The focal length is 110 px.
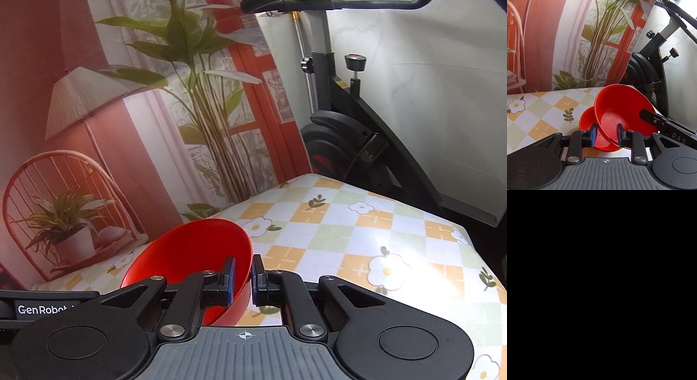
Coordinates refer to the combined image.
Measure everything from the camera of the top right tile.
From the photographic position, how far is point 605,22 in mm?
364

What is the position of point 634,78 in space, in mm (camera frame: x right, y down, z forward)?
(204, -104, 697)

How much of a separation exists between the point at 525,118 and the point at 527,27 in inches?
10.26

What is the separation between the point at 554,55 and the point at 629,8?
0.35 meters

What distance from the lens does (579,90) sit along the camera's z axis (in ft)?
1.26

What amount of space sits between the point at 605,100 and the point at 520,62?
0.34 meters

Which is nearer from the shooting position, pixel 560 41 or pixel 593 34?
pixel 560 41

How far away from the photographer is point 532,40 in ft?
0.93

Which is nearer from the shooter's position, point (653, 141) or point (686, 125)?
point (653, 141)

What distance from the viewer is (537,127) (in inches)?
9.36

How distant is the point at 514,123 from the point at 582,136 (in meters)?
0.24

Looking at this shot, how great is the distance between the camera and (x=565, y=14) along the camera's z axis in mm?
276

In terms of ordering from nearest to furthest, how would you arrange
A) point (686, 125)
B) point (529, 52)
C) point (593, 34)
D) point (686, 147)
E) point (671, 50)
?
point (686, 147)
point (529, 52)
point (593, 34)
point (671, 50)
point (686, 125)

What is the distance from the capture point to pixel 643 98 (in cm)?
19.7

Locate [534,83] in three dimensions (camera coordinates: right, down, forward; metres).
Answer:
(-0.273, -0.050, 0.406)

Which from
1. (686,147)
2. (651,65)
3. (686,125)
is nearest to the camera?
(686,147)

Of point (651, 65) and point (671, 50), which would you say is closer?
point (671, 50)

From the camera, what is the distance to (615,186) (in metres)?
0.04

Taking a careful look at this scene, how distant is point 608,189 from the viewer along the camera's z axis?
3.7 centimetres

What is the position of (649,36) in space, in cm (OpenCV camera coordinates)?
(26.7, -34.0, 55.1)

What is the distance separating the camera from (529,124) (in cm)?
23.4

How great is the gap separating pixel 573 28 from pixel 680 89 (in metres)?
0.83

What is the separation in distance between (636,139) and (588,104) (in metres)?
0.27
